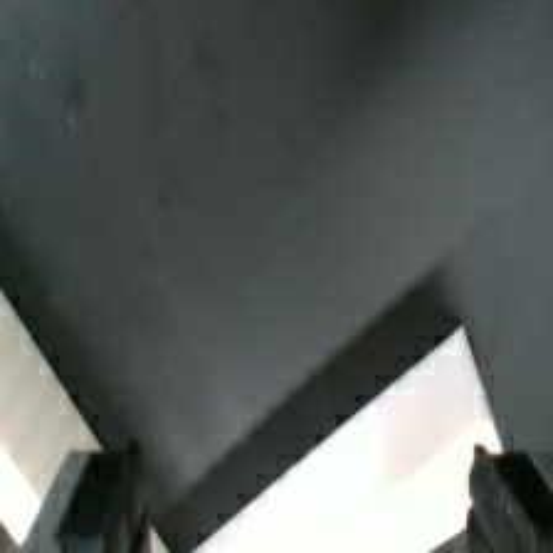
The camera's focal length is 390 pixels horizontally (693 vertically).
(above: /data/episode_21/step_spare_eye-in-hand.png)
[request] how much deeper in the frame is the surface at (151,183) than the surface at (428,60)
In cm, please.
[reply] Around 2.1 centimetres.
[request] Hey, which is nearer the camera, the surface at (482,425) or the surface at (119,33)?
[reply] The surface at (119,33).
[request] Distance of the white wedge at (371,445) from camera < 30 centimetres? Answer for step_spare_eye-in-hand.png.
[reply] Yes.
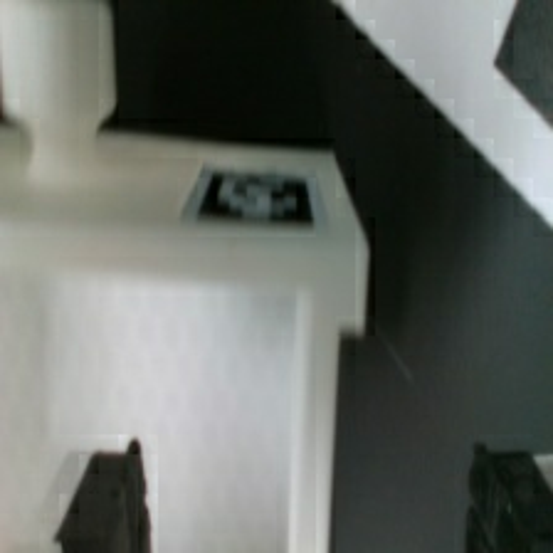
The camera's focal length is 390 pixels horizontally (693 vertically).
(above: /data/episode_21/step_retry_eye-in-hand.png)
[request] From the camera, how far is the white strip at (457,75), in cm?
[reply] Around 9.5 centimetres.
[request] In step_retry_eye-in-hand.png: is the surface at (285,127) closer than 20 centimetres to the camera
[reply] Yes.
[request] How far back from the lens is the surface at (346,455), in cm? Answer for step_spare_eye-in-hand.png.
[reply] Around 16.6 centimetres.
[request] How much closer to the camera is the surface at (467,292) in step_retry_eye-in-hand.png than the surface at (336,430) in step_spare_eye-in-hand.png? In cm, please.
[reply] 6.2 centimetres.
